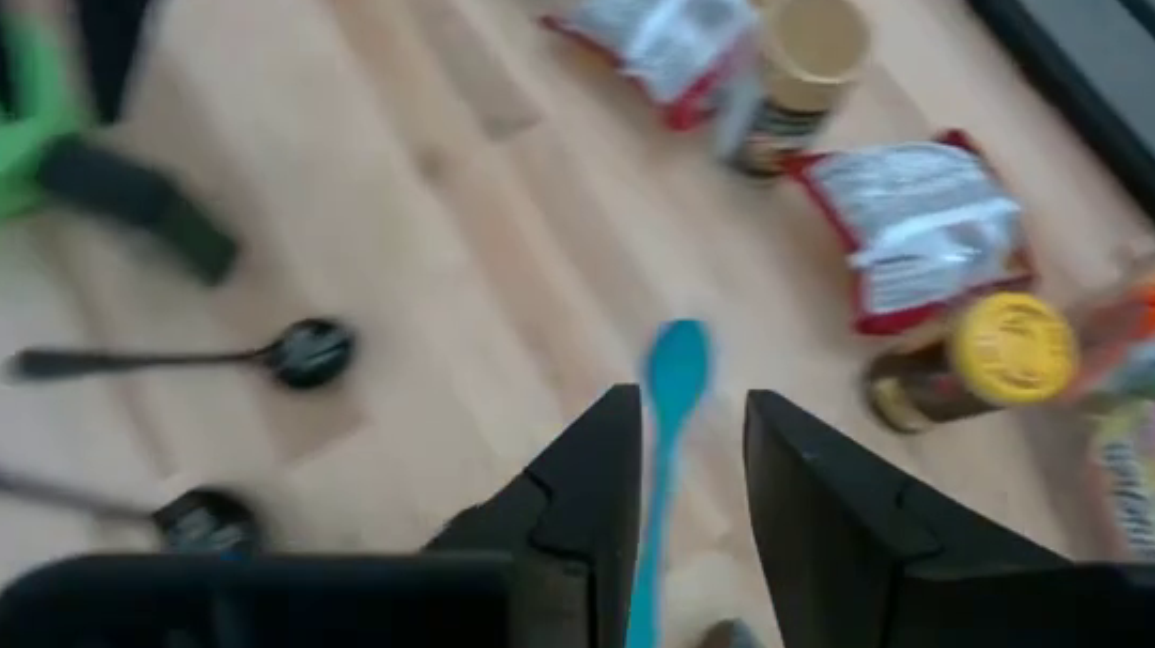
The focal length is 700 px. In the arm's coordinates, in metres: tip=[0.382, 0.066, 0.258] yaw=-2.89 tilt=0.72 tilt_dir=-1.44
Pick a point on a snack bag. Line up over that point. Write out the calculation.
Snack bag: pixel (918, 208)
Going straight down, the gripper lands at: (599, 517)
Error right in the picture ≈ 0.168 m
Error up in the picture ≈ 0.159 m
Picture right, in the arm's axes = (cos(yaw), sin(yaw)) = (cos(-2.89), sin(-2.89)) = (-0.969, -0.249)
Picture up, in the arm's axes = (-sin(yaw), cos(yaw)) = (0.249, -0.969)
Move = error right * picture right + error up * picture up = 0.168 * (-0.969, -0.249) + 0.159 * (0.249, -0.969) = (-0.123, -0.196) m
New position = tip + move = (0.382, 0.066) + (-0.123, -0.196) = (0.259, -0.130) m
Distance to move = sqrt((-0.123)^2 + (-0.196)^2) = 0.231 m
Lined up to begin with (within 0.02 m)? 0.231 >= 0.02, so no
